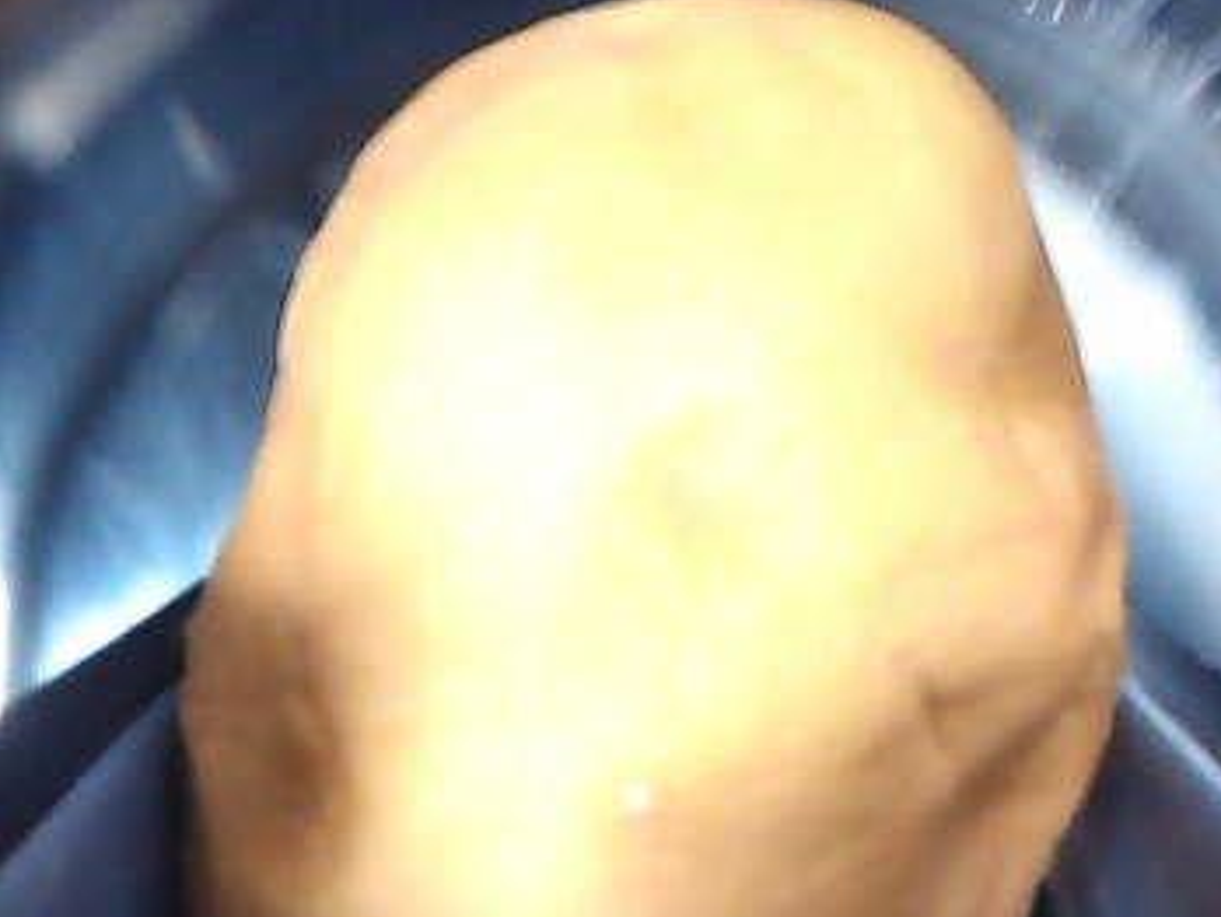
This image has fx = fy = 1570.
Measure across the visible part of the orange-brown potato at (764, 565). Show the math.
Actual size ≈ 5.9 cm
Endpoints: (218, 565), (1124, 565)
Apparent size = 1124 - 218 = 906 px
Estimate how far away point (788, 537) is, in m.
0.088
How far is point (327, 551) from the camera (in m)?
0.096
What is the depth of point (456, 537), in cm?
9.1
